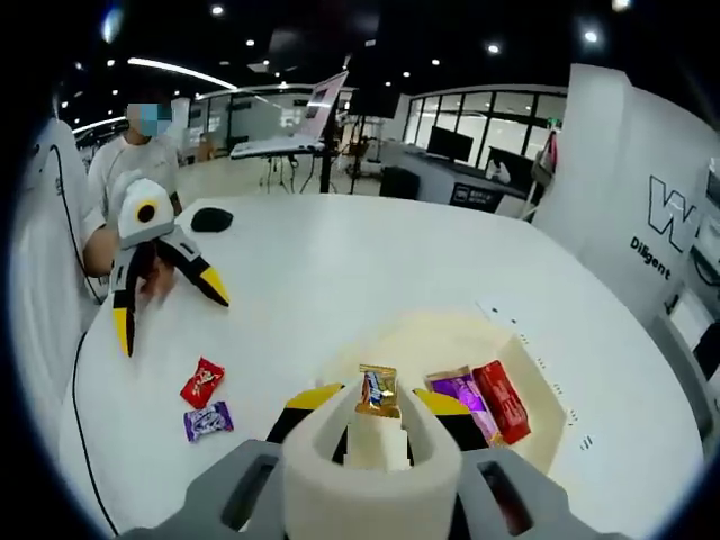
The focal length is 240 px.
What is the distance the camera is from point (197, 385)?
14.4cm

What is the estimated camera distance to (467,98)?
363.8 cm

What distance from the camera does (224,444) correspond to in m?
0.120

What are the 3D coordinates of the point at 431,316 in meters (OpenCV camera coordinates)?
(0.062, 0.039, 0.244)

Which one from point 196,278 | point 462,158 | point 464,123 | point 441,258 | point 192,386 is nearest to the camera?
point 192,386

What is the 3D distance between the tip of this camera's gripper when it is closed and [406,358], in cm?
9.1

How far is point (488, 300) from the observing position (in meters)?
0.328

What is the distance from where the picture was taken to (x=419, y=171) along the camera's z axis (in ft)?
8.225

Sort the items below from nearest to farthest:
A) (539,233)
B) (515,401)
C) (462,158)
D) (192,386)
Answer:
(192,386) < (515,401) < (539,233) < (462,158)

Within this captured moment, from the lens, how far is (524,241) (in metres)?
0.618

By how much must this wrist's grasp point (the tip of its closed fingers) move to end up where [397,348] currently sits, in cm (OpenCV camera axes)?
(1.2, 1.1, 9.6)

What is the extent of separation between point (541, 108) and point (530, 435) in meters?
4.197

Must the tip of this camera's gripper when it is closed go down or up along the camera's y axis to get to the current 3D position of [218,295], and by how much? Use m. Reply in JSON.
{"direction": "up", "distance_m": 0.038}

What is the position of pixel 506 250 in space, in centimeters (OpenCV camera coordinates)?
(32.8, -7.3, 51.6)

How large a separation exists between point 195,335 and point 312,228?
291 mm

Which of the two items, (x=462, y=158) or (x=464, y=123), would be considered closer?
(x=462, y=158)

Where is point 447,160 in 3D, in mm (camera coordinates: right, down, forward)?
(921, -1489, 2593)

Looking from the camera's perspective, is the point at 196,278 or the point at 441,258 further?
the point at 441,258

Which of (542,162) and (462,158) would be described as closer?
(542,162)

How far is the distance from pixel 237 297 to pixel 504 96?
4846 millimetres

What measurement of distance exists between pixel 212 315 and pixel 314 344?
0.126m

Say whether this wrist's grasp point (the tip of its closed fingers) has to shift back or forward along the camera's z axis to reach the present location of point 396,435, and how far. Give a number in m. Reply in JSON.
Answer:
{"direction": "forward", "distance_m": 0.024}

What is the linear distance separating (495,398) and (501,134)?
4472mm

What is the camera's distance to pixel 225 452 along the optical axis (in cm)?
11.5

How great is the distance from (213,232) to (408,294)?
0.371 metres

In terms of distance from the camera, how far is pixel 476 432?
2.52 inches

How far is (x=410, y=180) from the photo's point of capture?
8.436 ft
